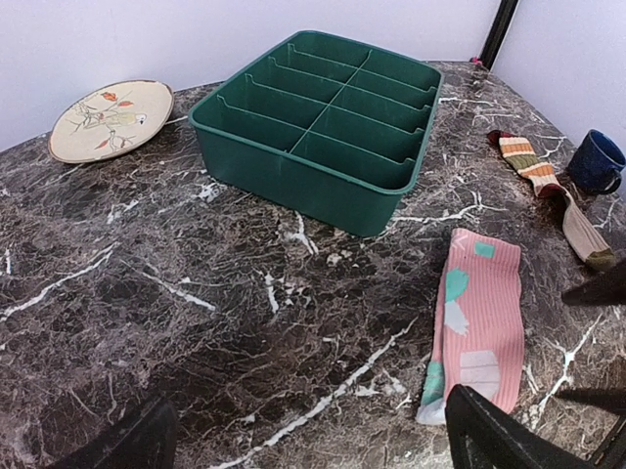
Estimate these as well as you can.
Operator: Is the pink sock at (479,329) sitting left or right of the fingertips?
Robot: right
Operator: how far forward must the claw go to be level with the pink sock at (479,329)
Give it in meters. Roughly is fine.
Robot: approx. 0.15m
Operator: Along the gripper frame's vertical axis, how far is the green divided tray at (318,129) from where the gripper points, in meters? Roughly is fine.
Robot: up by 0.05m
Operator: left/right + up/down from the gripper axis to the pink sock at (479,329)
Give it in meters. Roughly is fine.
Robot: right by 0.16m, then down by 0.10m
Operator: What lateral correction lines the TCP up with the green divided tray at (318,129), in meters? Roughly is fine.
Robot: right by 0.01m
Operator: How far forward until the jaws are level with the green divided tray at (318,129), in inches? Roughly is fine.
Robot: approx. 12in
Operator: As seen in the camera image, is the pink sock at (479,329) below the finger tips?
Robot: no
